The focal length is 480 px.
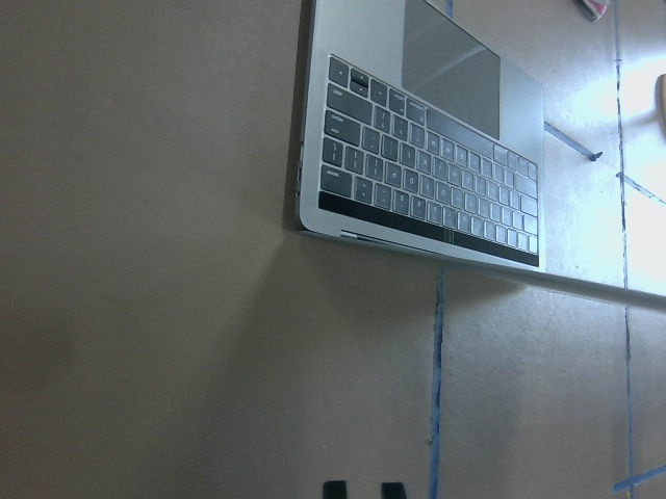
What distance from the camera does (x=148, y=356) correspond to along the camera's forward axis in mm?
250

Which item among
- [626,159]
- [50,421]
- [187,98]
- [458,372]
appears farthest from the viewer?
[626,159]

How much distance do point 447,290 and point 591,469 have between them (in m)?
0.311

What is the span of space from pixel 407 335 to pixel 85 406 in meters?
0.241

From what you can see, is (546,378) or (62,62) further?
(546,378)

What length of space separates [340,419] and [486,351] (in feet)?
0.589

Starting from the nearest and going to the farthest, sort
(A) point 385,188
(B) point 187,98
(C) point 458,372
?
(B) point 187,98 → (A) point 385,188 → (C) point 458,372

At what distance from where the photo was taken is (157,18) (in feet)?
0.961

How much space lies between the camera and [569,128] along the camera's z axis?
1.910 feet

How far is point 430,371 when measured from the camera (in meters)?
0.404

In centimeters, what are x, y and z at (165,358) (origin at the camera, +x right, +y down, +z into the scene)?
(-8.9, 5.6, 25.7)

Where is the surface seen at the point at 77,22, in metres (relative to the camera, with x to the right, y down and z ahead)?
(-0.137, -0.124, 0.258)

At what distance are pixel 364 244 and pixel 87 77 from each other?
0.202m

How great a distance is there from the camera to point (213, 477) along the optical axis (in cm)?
26.3

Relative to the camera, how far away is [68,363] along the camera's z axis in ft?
0.735

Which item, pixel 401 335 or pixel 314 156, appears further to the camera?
pixel 401 335

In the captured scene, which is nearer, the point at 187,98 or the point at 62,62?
the point at 62,62

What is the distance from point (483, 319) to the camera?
1.466ft

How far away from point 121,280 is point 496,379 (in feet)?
1.150

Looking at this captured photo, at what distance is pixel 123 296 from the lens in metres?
0.247

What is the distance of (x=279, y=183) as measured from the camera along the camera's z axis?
0.321 metres

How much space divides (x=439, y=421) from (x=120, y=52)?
355 mm

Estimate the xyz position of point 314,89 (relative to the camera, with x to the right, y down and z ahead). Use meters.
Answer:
(-0.013, -0.114, 0.340)
